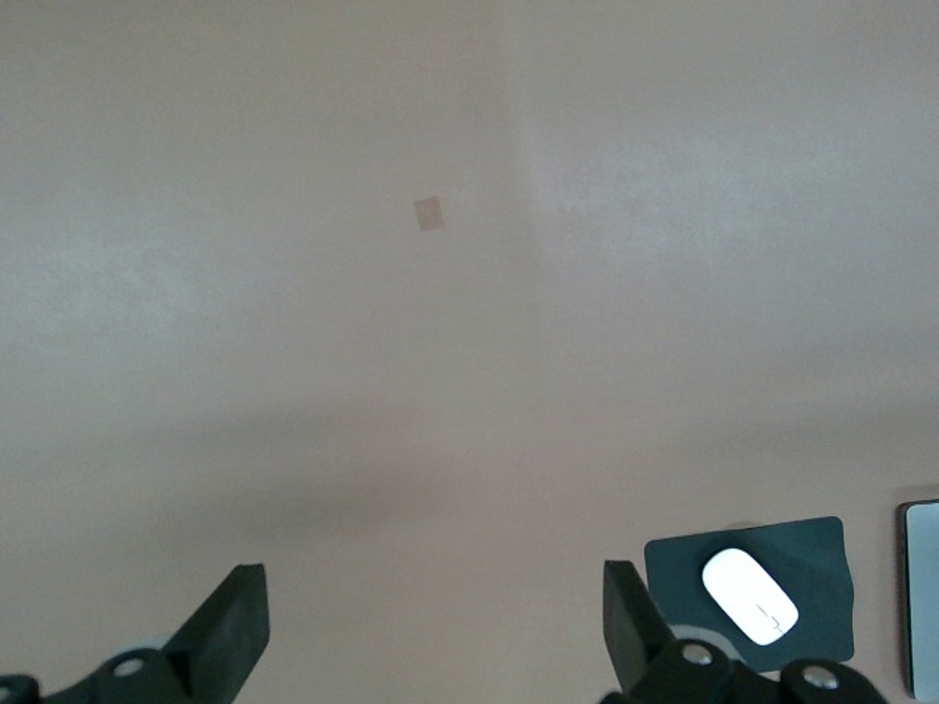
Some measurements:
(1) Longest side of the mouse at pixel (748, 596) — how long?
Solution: It comes to about 10.6cm.
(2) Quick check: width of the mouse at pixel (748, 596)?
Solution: Around 5.8cm, I'd say.
